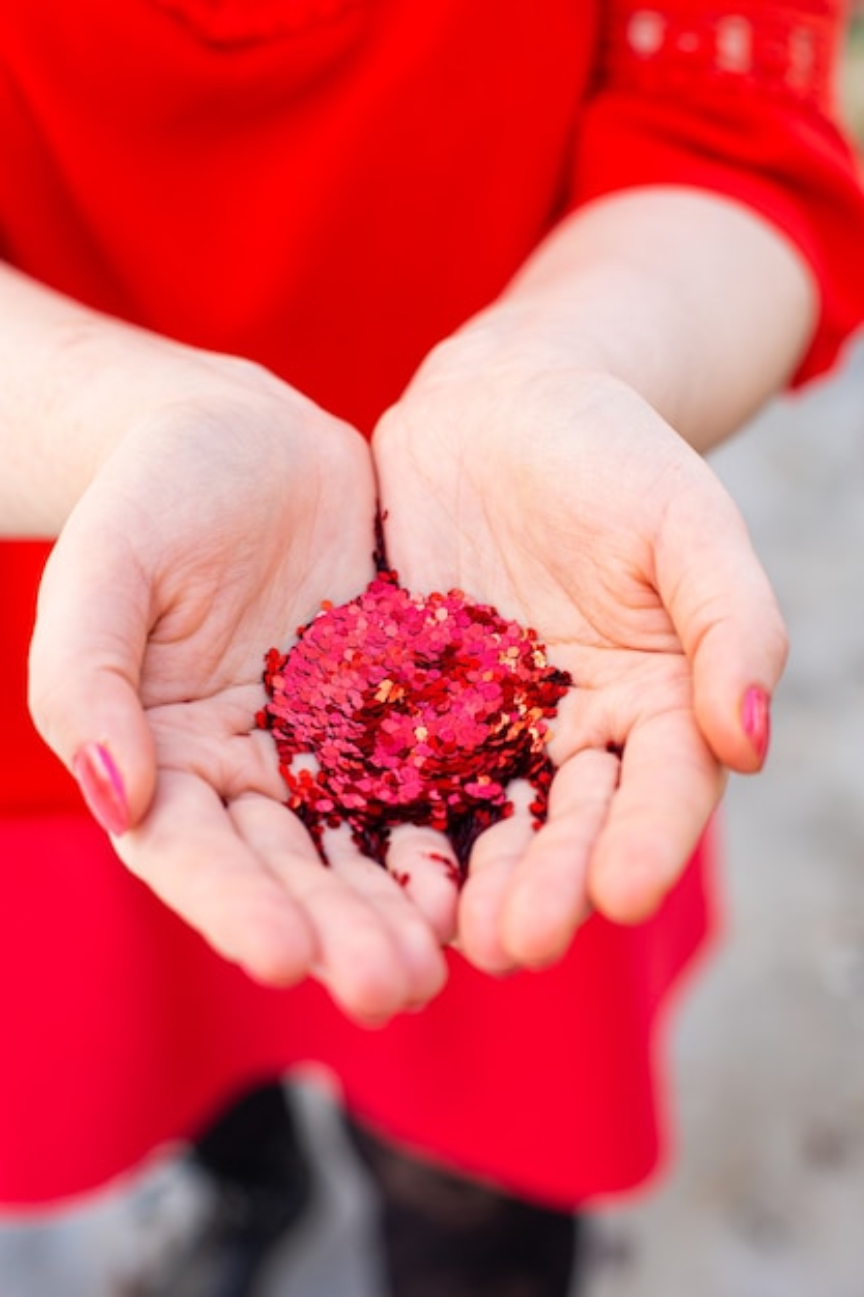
Query: Could you estimate how far the red sparkly confetti @ (x=411, y=715) is from the camera? A rough figure will do. Don't use digits.
Result: Five hundred four millimetres.
Query: Range to the spot at pixel (x=338, y=396)? A rough figure will do. Don't use digits.
Result: Five hundred seventy millimetres.
Query: What is the depth value of the spot at pixel (x=268, y=195)? A rough figure will do. Don't use digits.
Result: Five hundred thirty-four millimetres.
Query: What depth would a depth sensor at the camera report for the spot at pixel (x=303, y=728)? A rough figure will do. Don't use digits.
Result: Four hundred seventy-five millimetres.
Query: More than 900 millimetres between the camera and the spot at pixel (x=384, y=525)? True or false?
Result: False.
Query: Give the 3D distance separating the spot at pixel (x=268, y=195) and the red sparkly confetti @ (x=411, y=715). A rough figure will do. Don't use digits.
Result: One hundred forty-three millimetres.
Query: Please estimate how far the spot at pixel (x=384, y=525) lies from the spot at pixel (x=303, y=728). A rough figure will do. Don't use digits.
Result: Sixty-seven millimetres.
